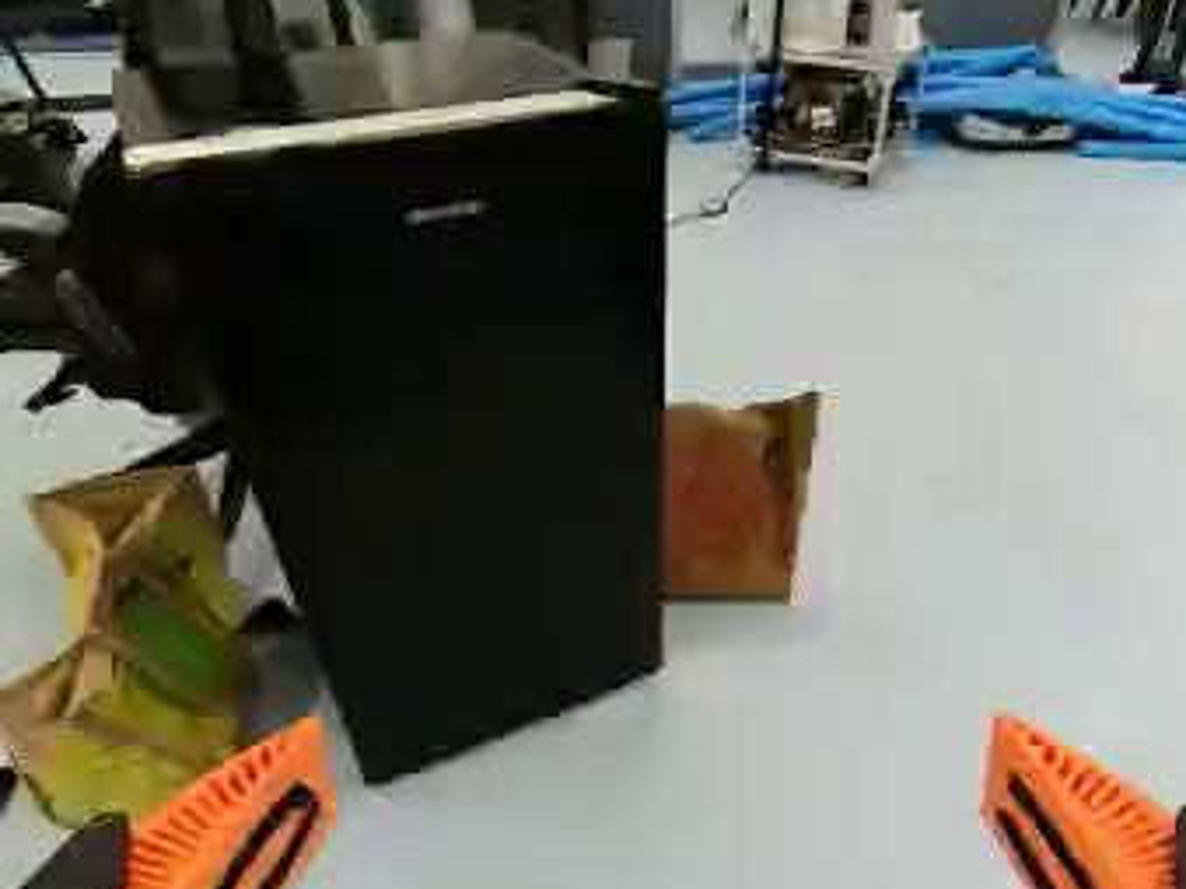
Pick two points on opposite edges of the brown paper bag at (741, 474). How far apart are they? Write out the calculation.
True size: about 31.8 cm
Edges: (741, 407), (741, 600)
Size in pixels = 600 - 407 = 193 px
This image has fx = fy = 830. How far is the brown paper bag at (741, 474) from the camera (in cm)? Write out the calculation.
Depth = focal length * true size / size in pixels = 830 * 31.8 / 193 = 136.8 cm
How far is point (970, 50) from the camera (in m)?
3.482
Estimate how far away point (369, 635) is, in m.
0.969
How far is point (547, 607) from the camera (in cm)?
107.7
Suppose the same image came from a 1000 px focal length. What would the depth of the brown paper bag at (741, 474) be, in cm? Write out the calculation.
Depth = focal length * true size / size in pixels = 1000 * 31.8 / 193 = 164.8 cm
